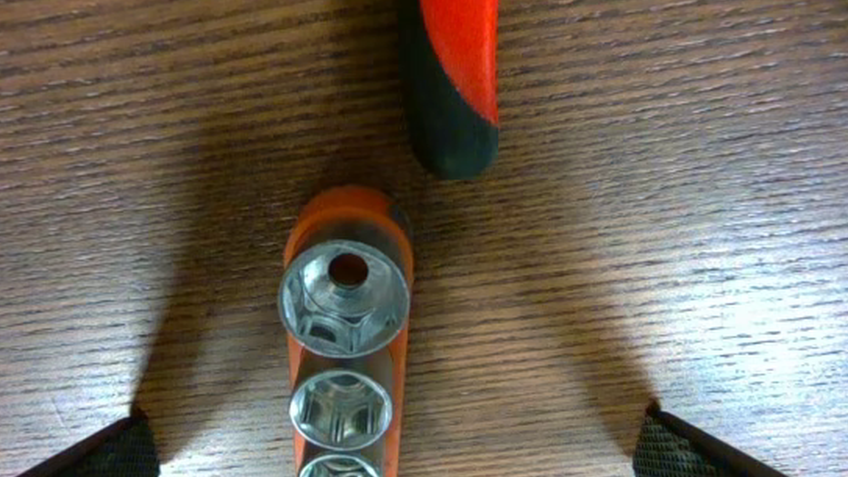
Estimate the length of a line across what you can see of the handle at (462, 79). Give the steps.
Actual span: about 1.1 cm
Endpoints: (403, 79), (495, 79)
Span in pixels = 495 - 403 = 92 px
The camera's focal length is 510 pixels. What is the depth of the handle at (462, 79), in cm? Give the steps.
Distance = focal length * actual span / span in pixels = 510 * 1.1 / 92 = 6.1 cm
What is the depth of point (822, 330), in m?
0.09
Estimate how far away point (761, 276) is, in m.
0.08
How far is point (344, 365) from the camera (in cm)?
6.7
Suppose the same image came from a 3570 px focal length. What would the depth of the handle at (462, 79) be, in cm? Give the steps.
Distance = focal length * actual span / span in pixels = 3570 * 1.1 / 92 = 42.7 cm
